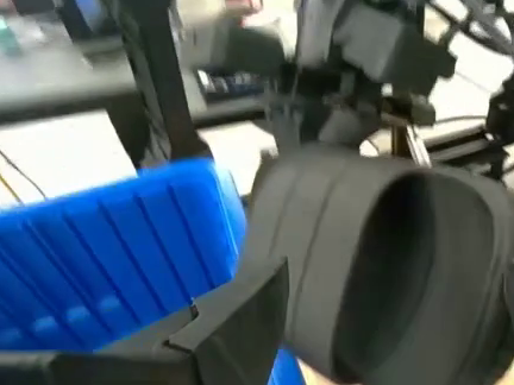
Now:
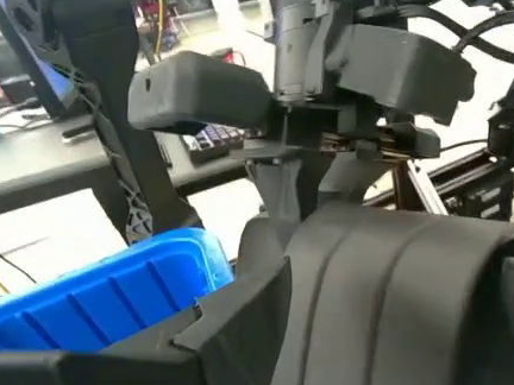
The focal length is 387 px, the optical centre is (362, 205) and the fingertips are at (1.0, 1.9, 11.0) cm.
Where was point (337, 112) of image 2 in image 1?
[340, 76]
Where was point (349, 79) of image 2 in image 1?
[349, 52]
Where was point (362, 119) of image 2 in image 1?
[359, 84]
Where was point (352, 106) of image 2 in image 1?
[352, 73]
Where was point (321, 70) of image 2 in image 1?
[329, 42]
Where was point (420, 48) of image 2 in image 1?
[402, 37]
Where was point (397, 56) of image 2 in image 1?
[385, 40]
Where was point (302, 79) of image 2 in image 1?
[316, 46]
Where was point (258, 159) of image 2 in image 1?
[273, 104]
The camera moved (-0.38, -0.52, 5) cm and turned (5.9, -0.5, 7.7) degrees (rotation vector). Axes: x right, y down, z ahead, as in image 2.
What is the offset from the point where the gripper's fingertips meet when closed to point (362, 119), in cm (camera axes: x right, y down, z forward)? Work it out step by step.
Match in image 1: (359, 84)
Lens distortion: small, but the point shifts too little to triangulate reliably
Depth by eye ≈ 20.6 cm
Right of the camera = (x − centre x) × depth / focal length = (362 − 362) × 20.6 / 387 = 0.0 cm
Down from the camera = (y − centre y) × depth / focal length = (119 − 205) × 20.6 / 387 = -4.6 cm
From the fingertips = (right, down, depth) − fingertips = (0.0, -4.6, 20.6) − (1.0, 1.9, 11.0) = (-1.0, -6.5, 9.6) cm
Would the fingertips close on that exact spot? no
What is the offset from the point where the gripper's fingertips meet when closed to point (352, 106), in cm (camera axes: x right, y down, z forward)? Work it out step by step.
Match in image 1: (352, 73)
Lens distortion: small
Corrected for the turn = (352, 73) rotated by (-5.9, 0.5, -7.7) degrees = (341, 118)
Parallax in y = 118 − 106 = 12 px
Pixels from centre = 118 − 205 = -87 px
Depth = (focal length × move down − pixels from centre × move ahead) / parallax = (387 × (-0.52) − (-87) × 5) / 12 = (-201.24 − (-435)) / 12 = 233.76 / 12 = 19.5 cm
Right of the camera = (x − centre x) × depth / focal length = (352 − 362) × 19.5 / 387 = -0.5 cm
Down from the camera = (y − centre y) × depth / focal length = (106 − 205) × 19.5 / 387 = -5.0 cm
From the fingertips = (right, down, depth) − fingertips = (-0.5, -5.0, 19.5) − (1.0, 1.9, 11.0) = (-1.5, -6.9, 8.5) cm
Would the fingertips close on that exact spot? no
